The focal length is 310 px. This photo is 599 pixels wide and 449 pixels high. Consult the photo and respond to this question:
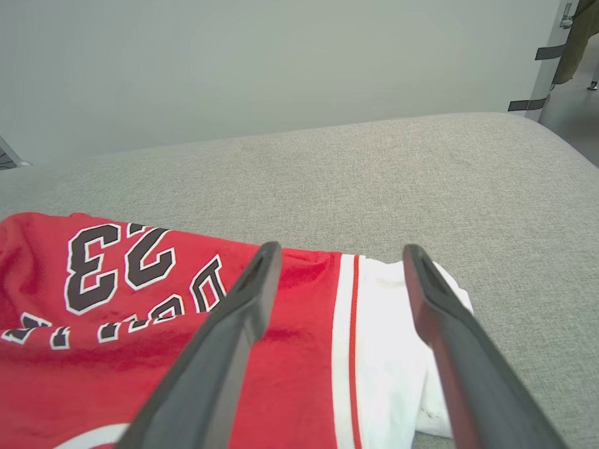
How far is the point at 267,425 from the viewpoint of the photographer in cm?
16.5

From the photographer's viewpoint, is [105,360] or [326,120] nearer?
[105,360]

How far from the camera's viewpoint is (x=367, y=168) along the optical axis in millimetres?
326

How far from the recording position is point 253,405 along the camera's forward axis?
6.80 inches

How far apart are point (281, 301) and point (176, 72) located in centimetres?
55.4

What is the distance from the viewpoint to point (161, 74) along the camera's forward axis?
598 millimetres

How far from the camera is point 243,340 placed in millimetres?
77

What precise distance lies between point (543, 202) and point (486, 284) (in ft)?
0.39

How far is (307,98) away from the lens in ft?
1.94

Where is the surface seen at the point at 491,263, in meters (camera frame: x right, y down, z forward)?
(0.146, 0.030, 0.218)

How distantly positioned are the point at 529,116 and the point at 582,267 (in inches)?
19.31

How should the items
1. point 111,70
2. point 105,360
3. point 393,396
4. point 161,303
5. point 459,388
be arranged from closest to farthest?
point 459,388 → point 393,396 → point 105,360 → point 161,303 → point 111,70

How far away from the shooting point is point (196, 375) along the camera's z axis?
63 millimetres

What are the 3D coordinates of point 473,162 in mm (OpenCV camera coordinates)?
(188, -67, 311)

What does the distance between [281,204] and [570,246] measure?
0.25 metres

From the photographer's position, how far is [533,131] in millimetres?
355

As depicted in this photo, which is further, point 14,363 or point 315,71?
point 315,71

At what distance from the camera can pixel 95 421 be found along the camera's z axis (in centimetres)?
18.2

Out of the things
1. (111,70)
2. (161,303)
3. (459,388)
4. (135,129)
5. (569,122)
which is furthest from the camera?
(569,122)

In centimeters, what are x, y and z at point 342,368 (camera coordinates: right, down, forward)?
(2.5, 8.4, 17.5)

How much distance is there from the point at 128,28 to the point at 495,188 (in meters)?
0.64

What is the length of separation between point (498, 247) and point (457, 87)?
1.425 feet

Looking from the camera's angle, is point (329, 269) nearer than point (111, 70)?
Yes
